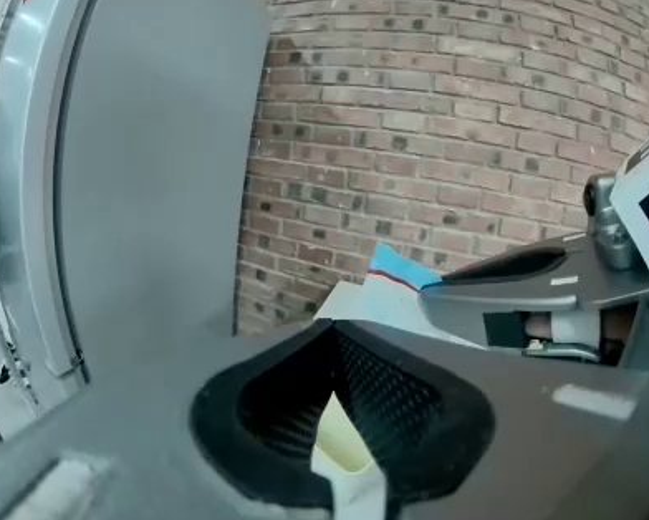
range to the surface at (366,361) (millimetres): 89
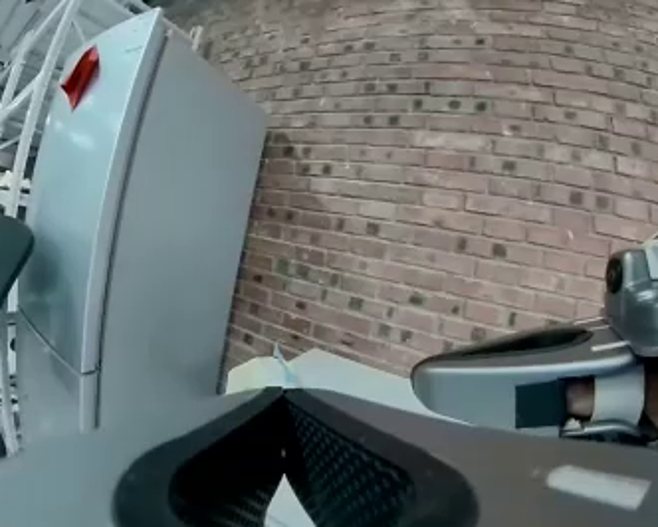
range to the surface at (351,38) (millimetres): 922
